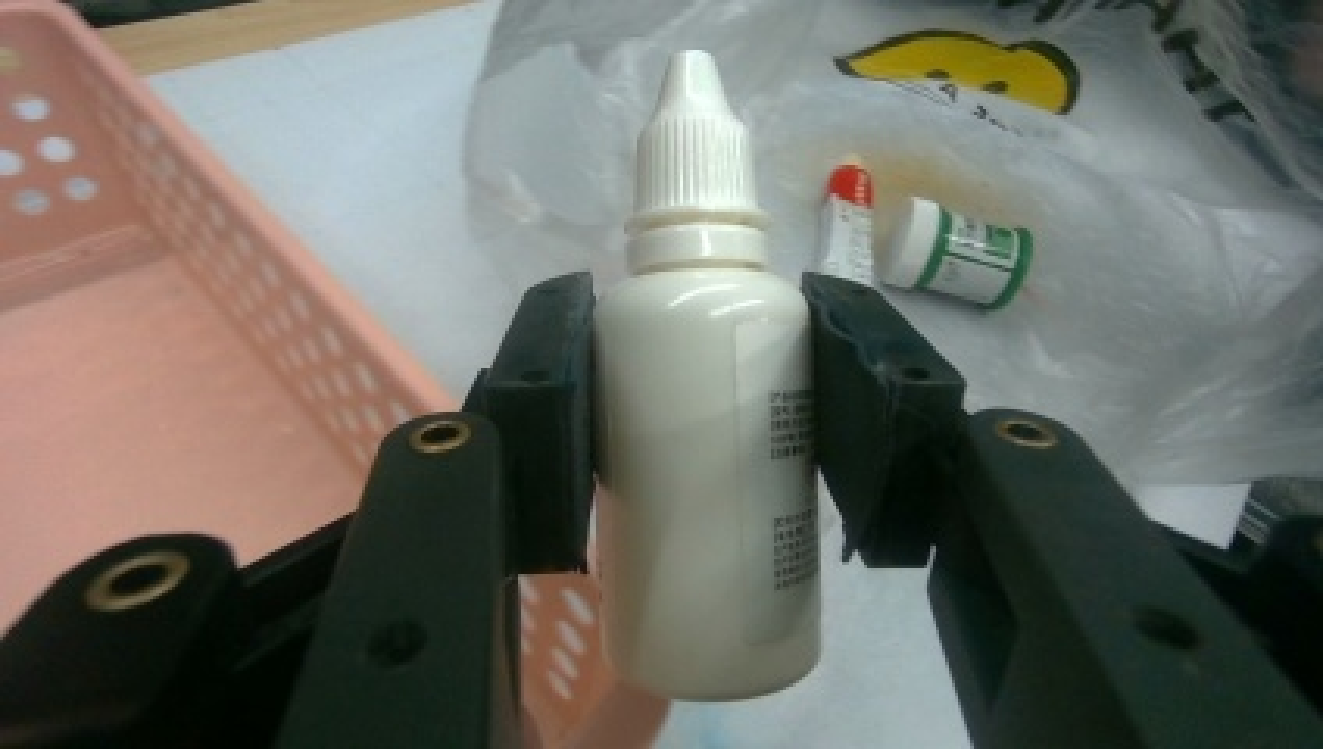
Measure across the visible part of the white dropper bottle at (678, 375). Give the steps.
Physical size ≈ 2.6 cm
Edge pixels: (598, 377), (810, 374)
Size in the image = √((810 − 598)² + (377 − 374)²) = 212 px
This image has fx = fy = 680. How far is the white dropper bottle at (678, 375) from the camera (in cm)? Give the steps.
Distance from the camera = focal length × physical size / size in the image = 680 × 2.6 / 212 = 8.3 cm
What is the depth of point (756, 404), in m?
0.08
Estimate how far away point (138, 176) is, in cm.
23.3
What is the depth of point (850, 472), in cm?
7.5
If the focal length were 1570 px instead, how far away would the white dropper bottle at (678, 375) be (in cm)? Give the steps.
Distance from the camera = focal length × physical size / size in the image = 1570 × 2.6 / 212 = 19.3 cm
